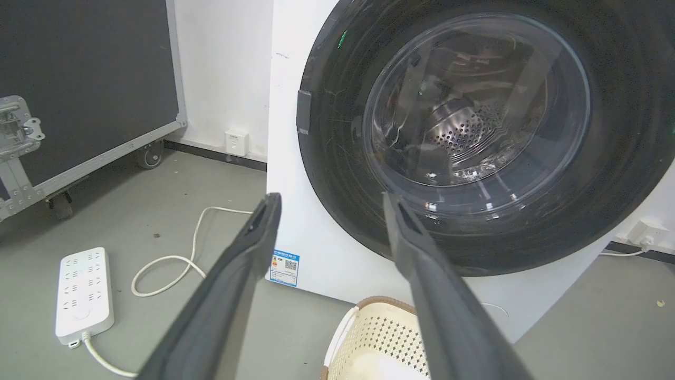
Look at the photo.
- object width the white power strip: 4.4 inches
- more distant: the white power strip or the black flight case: The black flight case
